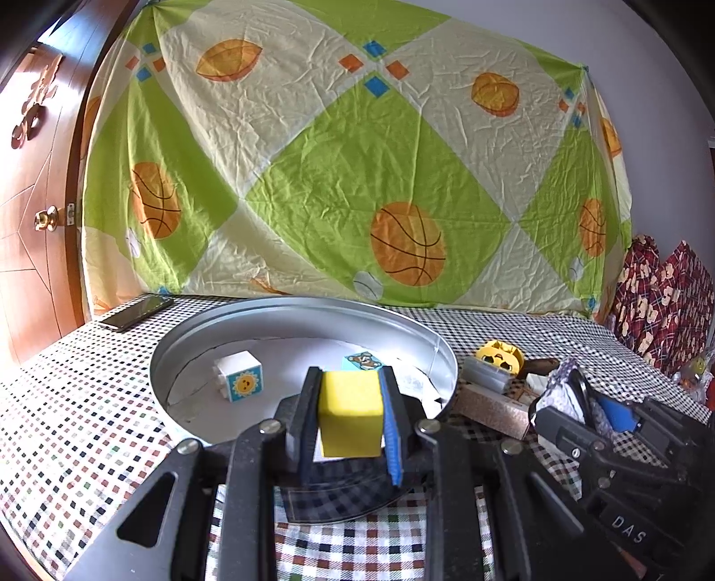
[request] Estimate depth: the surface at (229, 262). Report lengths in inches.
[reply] Estimated at 19.5 in.
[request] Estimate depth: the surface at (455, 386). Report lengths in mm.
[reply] Roughly 175 mm.
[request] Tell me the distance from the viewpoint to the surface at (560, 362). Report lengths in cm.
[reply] Around 35.4 cm.
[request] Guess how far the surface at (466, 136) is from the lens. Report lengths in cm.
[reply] Roughly 43.1 cm.
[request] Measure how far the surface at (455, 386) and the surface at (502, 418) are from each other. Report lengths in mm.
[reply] The distance is about 82 mm.
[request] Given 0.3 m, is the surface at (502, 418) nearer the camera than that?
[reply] Yes.
